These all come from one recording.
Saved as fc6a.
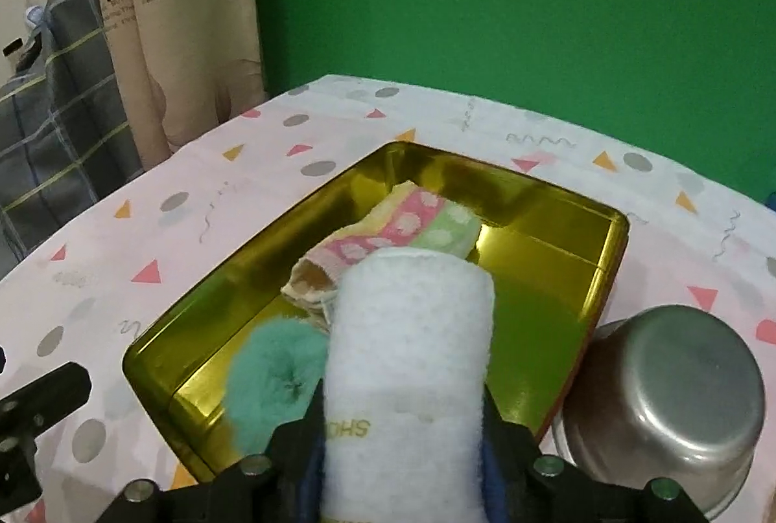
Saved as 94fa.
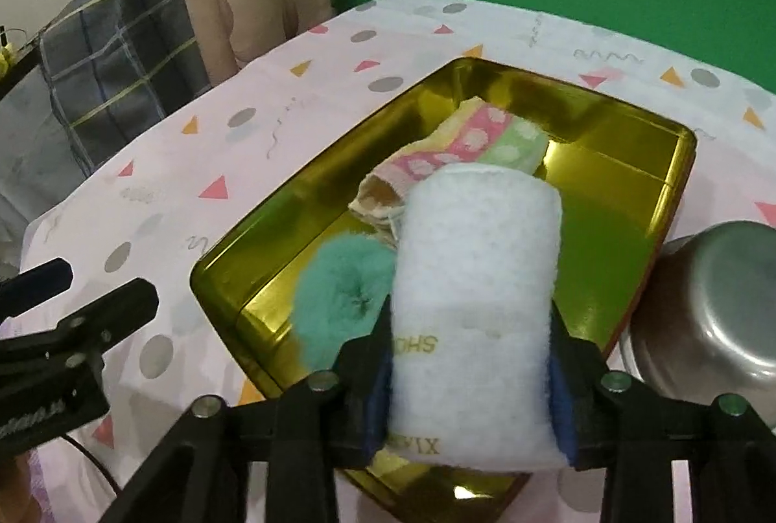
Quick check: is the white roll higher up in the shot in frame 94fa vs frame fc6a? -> yes
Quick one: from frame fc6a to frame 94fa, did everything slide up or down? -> up
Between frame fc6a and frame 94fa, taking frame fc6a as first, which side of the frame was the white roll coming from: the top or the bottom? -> the bottom
